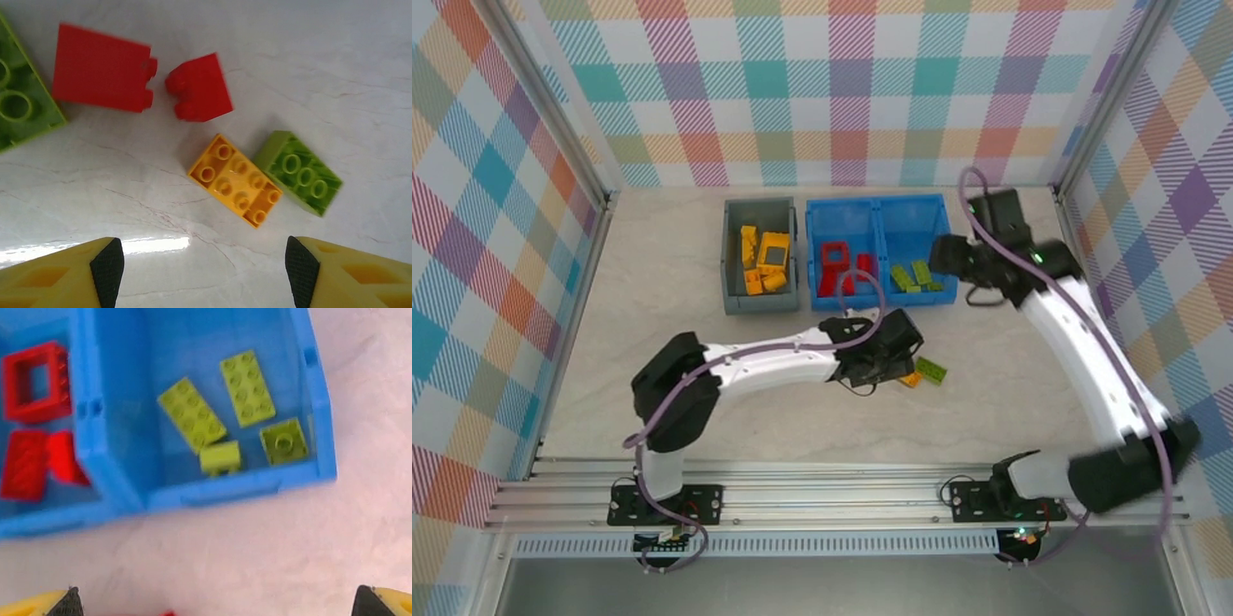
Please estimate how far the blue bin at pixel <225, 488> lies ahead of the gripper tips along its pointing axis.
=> 0.196 m.
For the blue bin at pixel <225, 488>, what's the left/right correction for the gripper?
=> Right by 0.009 m.
